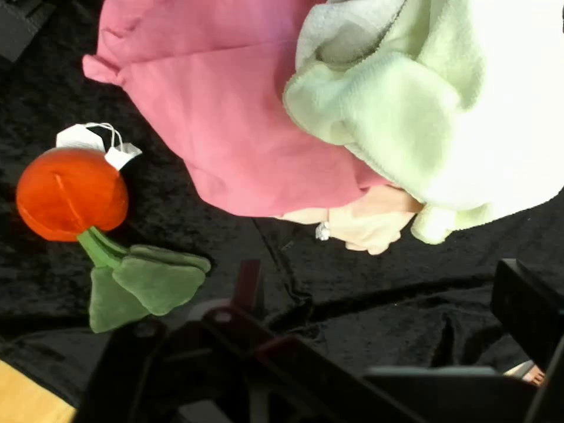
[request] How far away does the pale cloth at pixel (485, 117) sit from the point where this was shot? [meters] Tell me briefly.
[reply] Approximately 0.240 m.
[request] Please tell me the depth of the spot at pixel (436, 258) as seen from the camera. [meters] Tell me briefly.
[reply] 0.446 m.
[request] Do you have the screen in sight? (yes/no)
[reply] No
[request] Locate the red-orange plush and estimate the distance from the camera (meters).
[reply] (73, 194), 0.333 m
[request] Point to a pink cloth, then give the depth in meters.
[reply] (215, 117), 0.301 m
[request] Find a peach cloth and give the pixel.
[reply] (376, 215)
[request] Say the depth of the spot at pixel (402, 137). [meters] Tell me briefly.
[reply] Somewhere near 0.249 m.
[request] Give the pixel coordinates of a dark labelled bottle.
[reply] I can't tell, because I don't see any dark labelled bottle.
